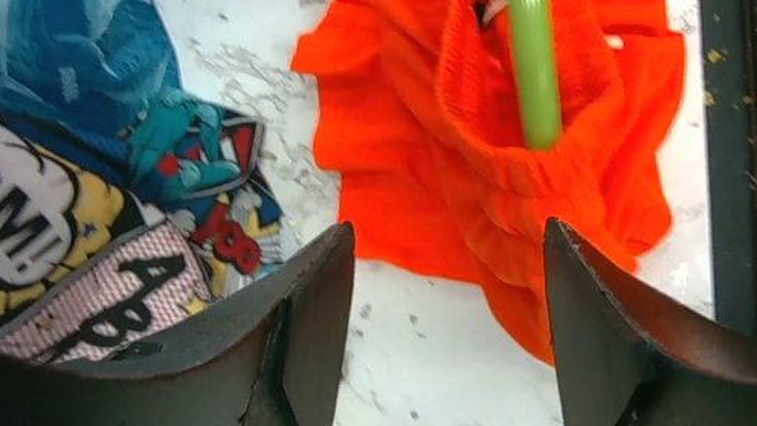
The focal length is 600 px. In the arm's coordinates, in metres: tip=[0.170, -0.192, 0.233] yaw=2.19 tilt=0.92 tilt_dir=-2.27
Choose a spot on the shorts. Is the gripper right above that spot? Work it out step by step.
Shorts: pixel (415, 98)
Spot straight below the gripper: (496, 218)
Offset right in the image ~ -0.073 m
Offset up in the image ~ 0.053 m
Image right, in the arm's axes = (cos(yaw), sin(yaw)) = (cos(2.19), sin(2.19)) = (-0.580, 0.814)
Image up, in the arm's axes = (-sin(yaw), cos(yaw)) = (-0.814, -0.580)
Move = offset right * image right + offset up * image up = -0.073 * (-0.580, 0.814) + 0.053 * (-0.814, -0.580) = (-0.001, -0.090) m
Goal = tip + move = (0.170, -0.192) + (-0.001, -0.090) = (0.169, -0.282) m
Distance to move = sqrt((-0.001)**2 + (-0.090)**2) = 0.090 m
Lined up (within 0.02 m)? 0.090 >= 0.02, so no
